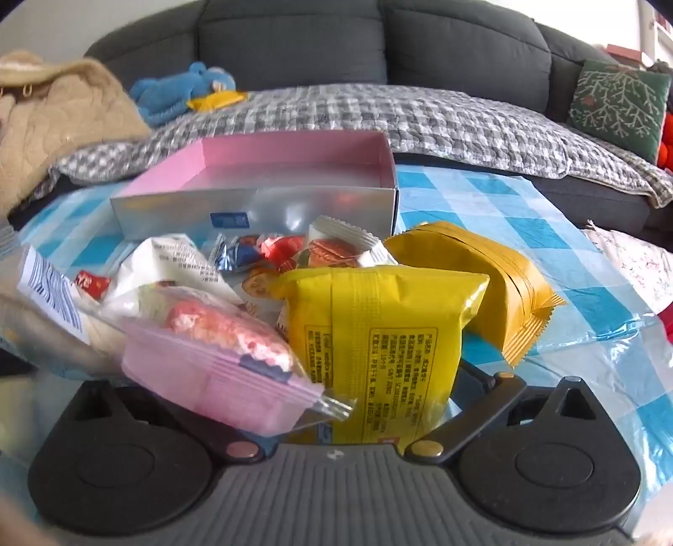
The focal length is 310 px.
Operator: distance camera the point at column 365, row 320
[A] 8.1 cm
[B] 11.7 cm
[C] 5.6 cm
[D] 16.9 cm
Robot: A
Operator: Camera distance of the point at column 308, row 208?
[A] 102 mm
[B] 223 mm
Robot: B
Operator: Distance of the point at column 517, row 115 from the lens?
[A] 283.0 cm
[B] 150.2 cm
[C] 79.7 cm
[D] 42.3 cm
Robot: D
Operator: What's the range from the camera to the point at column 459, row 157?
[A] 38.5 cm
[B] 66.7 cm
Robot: A
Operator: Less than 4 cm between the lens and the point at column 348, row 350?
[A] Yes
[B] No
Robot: B
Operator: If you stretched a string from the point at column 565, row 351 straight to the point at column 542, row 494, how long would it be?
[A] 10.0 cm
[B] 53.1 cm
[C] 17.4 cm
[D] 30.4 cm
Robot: C
